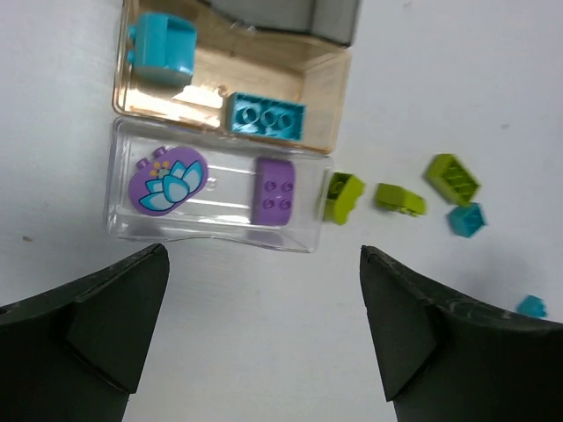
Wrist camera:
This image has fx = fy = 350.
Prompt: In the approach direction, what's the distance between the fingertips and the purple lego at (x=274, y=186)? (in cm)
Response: 13.0cm from the fingertips.

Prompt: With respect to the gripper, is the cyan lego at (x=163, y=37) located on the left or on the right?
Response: Left, I think.

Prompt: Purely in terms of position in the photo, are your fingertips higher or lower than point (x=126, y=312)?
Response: The fingertips are higher in the photo.

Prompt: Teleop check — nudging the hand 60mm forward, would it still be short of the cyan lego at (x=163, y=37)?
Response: Yes.

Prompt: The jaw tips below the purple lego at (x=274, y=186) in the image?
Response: Yes.

